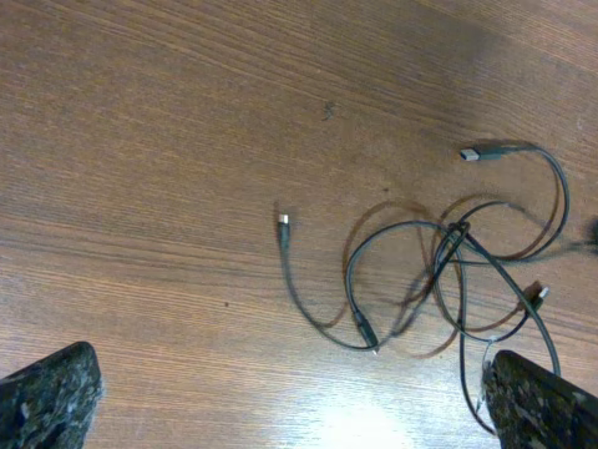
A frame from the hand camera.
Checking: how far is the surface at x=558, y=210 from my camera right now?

approximately 40.6 cm

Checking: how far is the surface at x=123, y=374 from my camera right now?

approximately 31.3 cm

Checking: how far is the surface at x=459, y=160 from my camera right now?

approximately 37.2 cm

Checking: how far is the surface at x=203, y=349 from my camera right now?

approximately 32.7 cm

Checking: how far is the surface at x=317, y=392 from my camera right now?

approximately 35.5 cm

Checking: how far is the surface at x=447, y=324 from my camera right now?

approximately 38.4 cm

